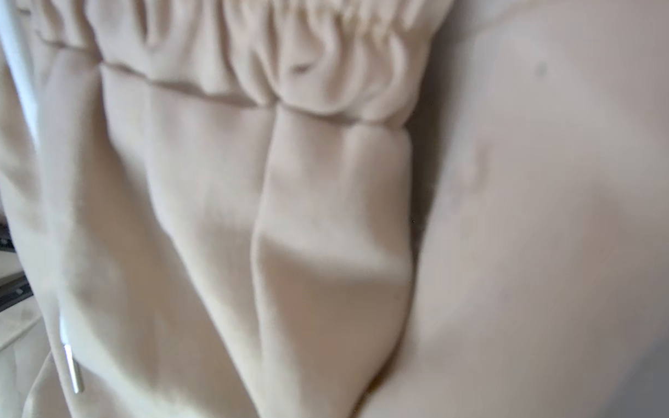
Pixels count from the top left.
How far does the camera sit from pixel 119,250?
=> 8.6 cm
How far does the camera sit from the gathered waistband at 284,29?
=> 5.9 cm
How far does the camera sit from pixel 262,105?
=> 6.4 cm
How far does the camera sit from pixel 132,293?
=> 8.7 cm
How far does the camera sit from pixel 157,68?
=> 7.0 cm
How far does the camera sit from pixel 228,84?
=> 6.5 cm
